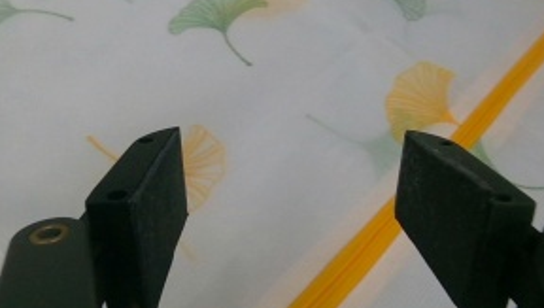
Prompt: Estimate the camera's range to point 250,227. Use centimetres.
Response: 15.9 centimetres.

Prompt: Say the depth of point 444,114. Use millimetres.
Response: 198 millimetres.

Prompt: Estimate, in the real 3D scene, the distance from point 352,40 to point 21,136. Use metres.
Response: 0.168 metres.

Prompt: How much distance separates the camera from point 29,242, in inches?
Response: 2.7 inches.

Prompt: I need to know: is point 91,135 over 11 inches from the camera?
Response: No.

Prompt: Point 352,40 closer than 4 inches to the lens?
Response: No.

